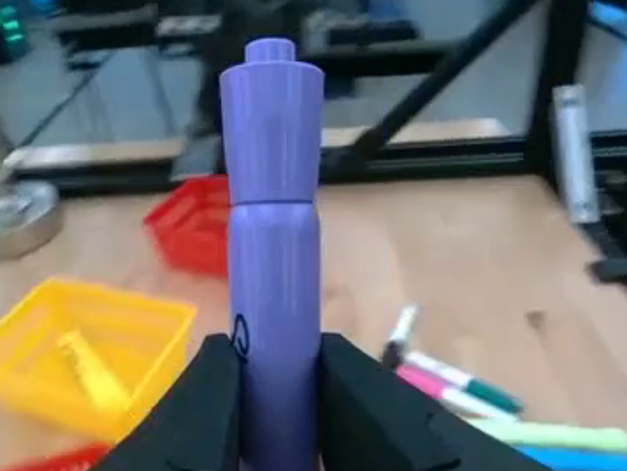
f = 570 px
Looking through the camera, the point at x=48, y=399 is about 38cm away.
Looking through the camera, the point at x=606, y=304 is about 54cm away.
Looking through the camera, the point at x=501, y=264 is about 60cm away.
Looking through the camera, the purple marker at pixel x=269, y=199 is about 10cm away.
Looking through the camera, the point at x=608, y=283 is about 57cm away.
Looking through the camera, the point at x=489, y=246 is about 62cm away.
